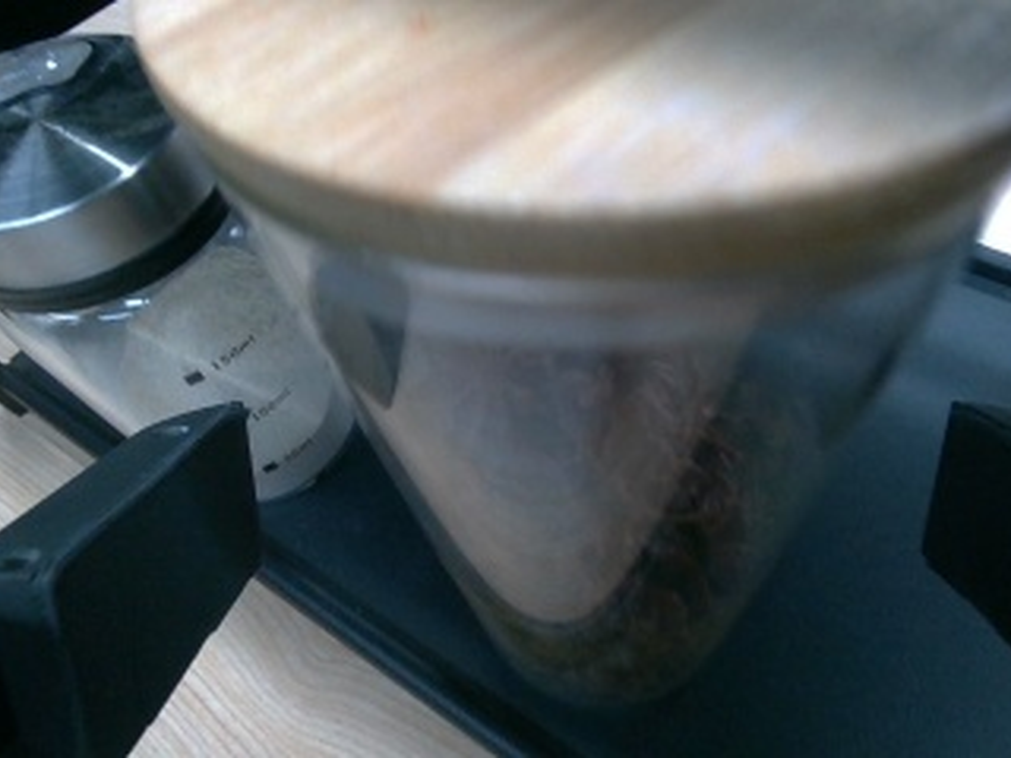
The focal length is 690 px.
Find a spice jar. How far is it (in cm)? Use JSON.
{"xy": [42, 178], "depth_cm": 11.3}
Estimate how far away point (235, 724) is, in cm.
17.2
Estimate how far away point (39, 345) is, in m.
0.132
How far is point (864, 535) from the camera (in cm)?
17.8
